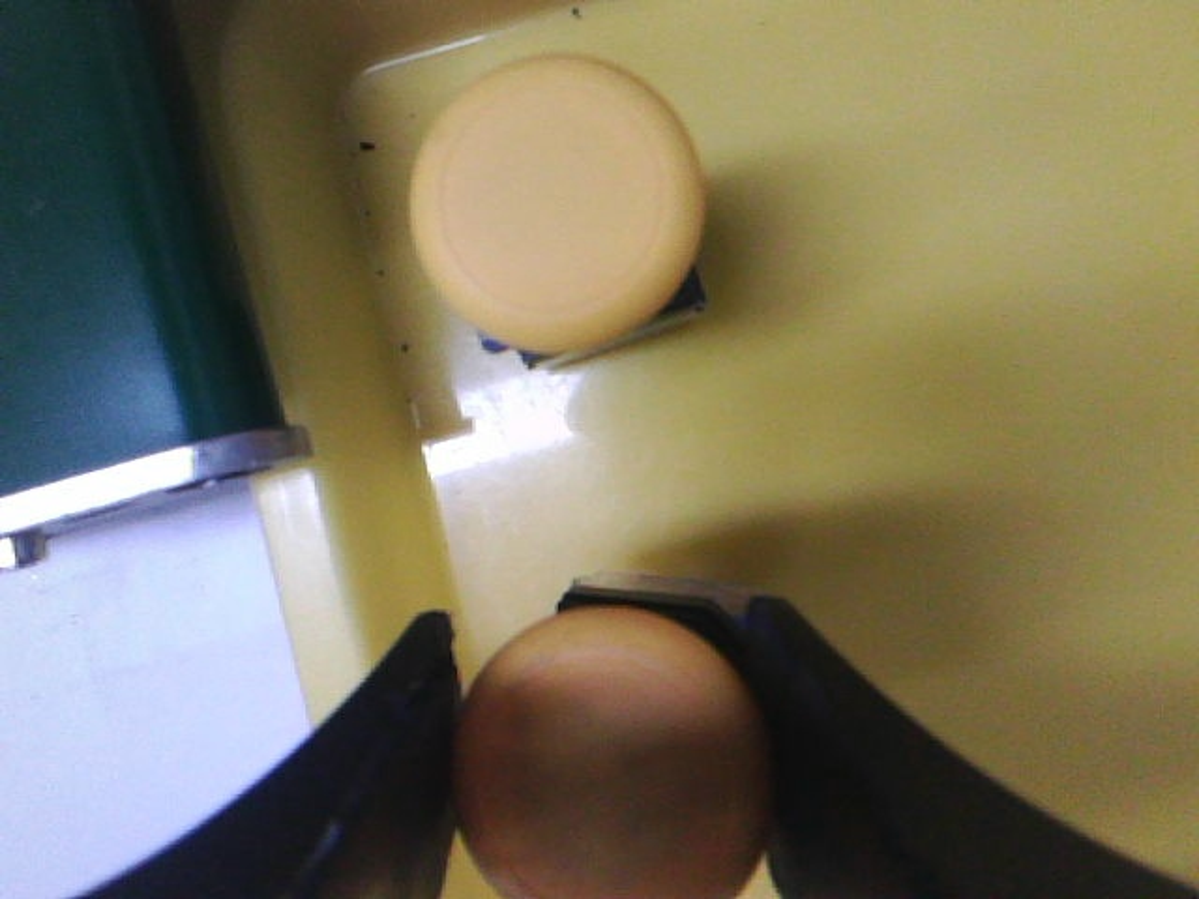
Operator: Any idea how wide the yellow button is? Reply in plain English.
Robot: 40 millimetres or so.
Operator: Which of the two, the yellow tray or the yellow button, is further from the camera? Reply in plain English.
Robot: The yellow tray is the farther one.
